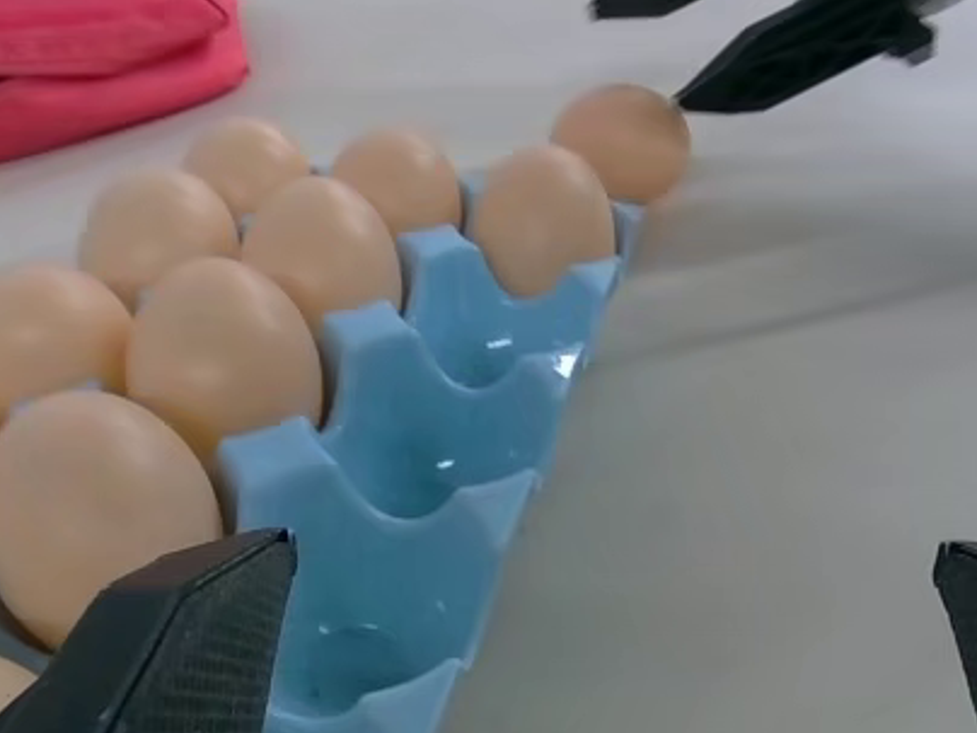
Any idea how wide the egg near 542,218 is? around 4 cm
